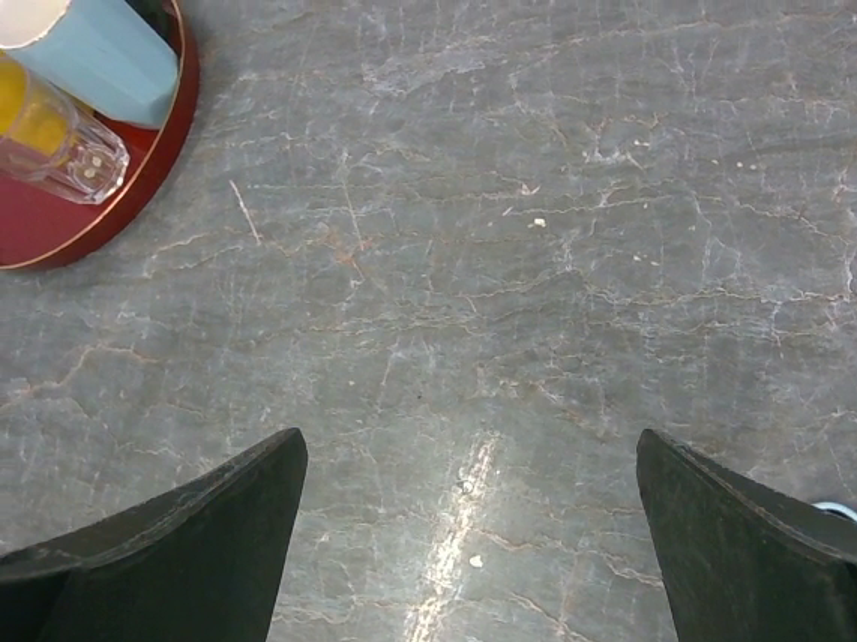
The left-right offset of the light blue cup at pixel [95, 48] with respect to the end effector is 26 cm left.
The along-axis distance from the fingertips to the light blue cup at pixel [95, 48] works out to 35 cm.
